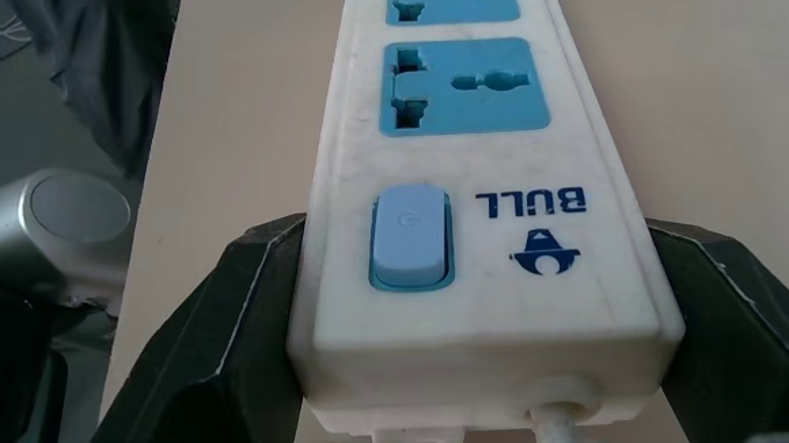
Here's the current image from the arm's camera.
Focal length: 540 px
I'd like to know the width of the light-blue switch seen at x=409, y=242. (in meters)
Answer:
Approx. 0.011 meters
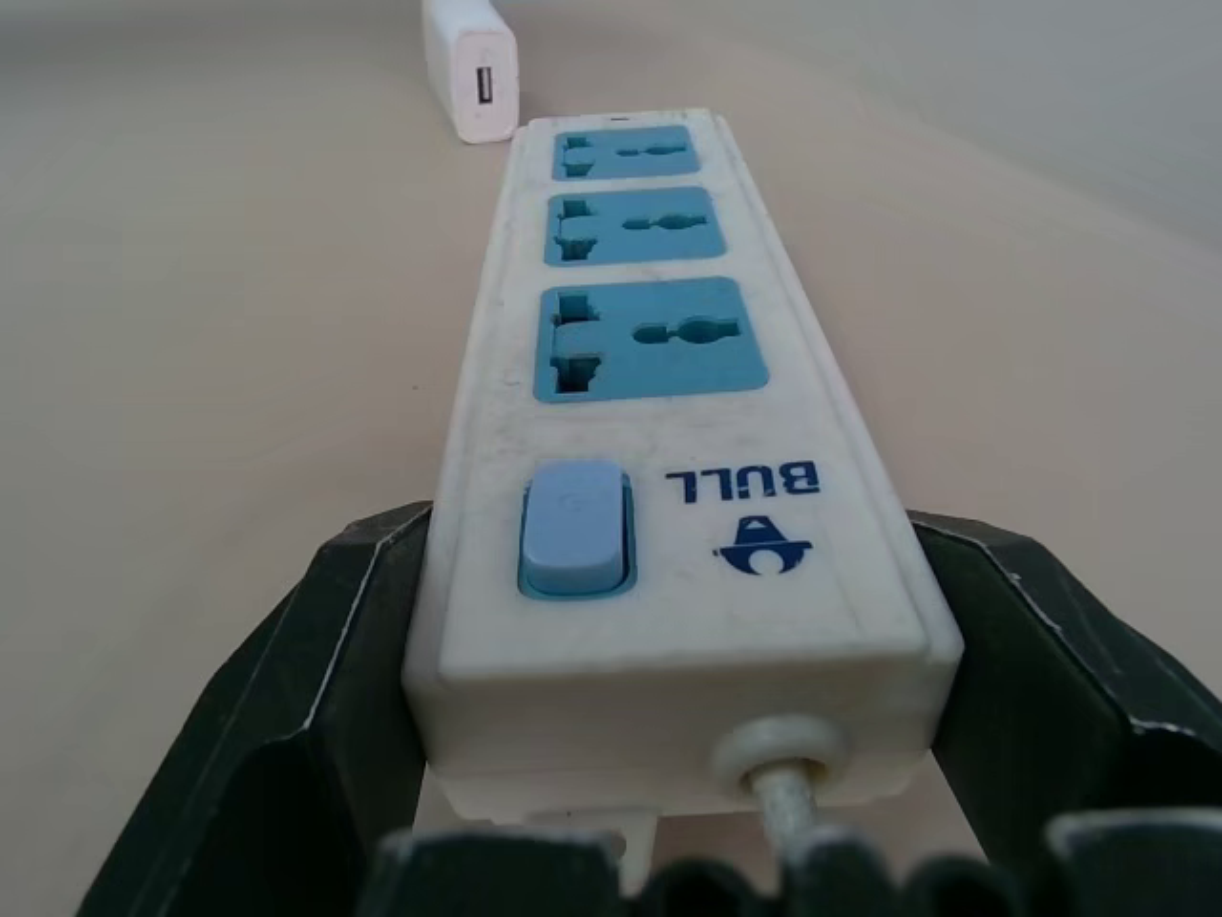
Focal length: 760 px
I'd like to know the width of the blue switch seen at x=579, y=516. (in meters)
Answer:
Approx. 0.011 meters
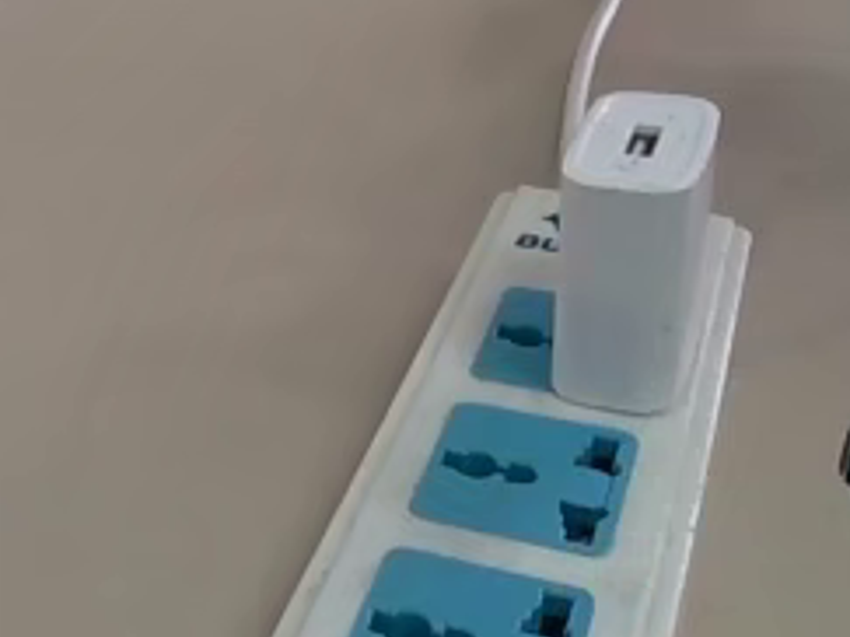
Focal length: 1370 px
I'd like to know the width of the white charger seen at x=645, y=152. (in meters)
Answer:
Approx. 0.024 meters
